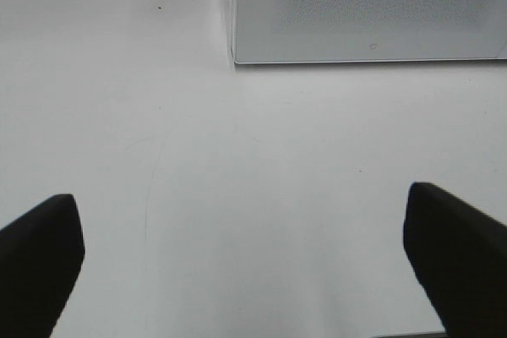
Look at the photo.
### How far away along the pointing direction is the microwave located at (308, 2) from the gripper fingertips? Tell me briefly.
Around 15.7 inches forward.

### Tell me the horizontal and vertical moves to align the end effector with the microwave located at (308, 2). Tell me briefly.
3.1 inches right and 1.4 inches up should do it.

